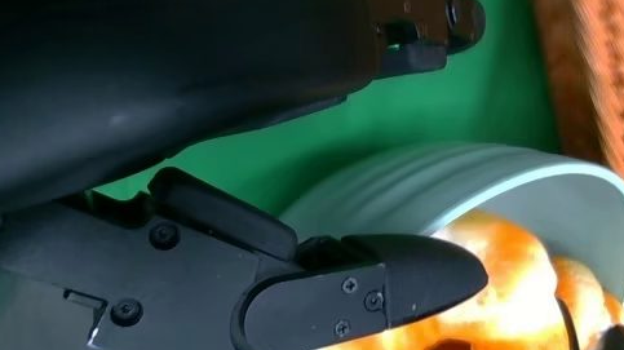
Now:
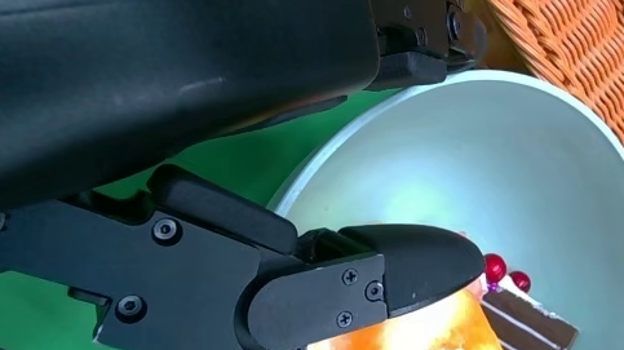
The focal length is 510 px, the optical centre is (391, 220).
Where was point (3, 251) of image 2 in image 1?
on the gripper
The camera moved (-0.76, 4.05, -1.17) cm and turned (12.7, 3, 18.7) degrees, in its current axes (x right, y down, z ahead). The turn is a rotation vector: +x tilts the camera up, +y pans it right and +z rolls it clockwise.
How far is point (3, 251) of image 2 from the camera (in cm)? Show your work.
Same point in image 1: it moves with the camera, so can't triangulate
Depth ≈ 8.2 cm
